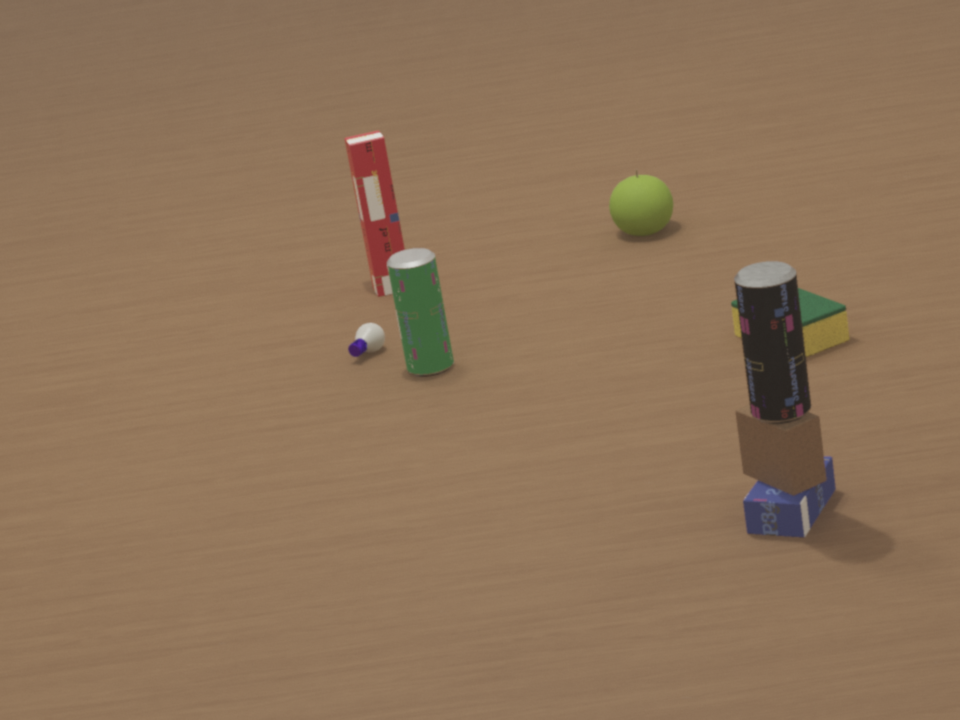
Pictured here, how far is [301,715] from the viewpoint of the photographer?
1.722 m

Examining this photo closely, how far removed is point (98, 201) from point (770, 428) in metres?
1.605

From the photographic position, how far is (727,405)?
7.049 feet

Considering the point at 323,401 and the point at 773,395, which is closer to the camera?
the point at 773,395

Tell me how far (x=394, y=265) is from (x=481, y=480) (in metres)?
0.328

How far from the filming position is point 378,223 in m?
2.581

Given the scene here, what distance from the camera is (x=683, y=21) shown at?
3651mm

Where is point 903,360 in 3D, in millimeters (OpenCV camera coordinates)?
(432, 1, 2181)

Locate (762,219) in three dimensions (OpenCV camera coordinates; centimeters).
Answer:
(35.0, -17.4, 264.9)

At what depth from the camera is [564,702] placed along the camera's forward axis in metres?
1.676

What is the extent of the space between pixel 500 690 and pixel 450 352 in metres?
0.701

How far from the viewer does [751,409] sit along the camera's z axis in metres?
1.868

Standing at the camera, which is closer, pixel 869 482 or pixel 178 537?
pixel 869 482

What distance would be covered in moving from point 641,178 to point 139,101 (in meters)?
1.385

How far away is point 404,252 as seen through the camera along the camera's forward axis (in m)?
2.333

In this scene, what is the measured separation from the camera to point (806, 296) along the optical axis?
227.7 centimetres

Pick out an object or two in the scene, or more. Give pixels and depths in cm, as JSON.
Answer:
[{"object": "box", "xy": [782, 451], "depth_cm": 185.6}, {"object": "bulb", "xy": [367, 340], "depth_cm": 242.0}]

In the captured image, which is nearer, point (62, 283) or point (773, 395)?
point (773, 395)
